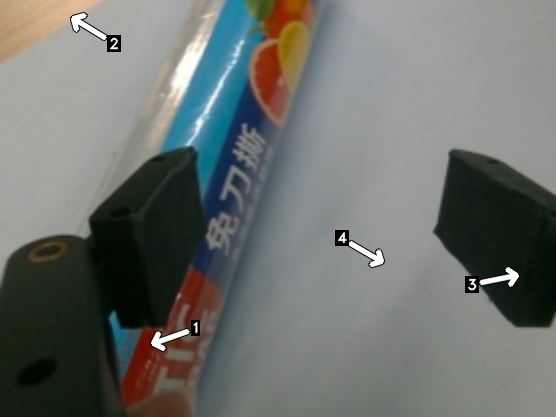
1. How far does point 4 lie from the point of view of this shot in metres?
The depth is 0.180 meters.
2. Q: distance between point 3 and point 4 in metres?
I get 0.102 meters.
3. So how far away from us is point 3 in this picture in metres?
Roughly 0.079 meters.
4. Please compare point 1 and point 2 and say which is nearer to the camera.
Point 1, it seems.
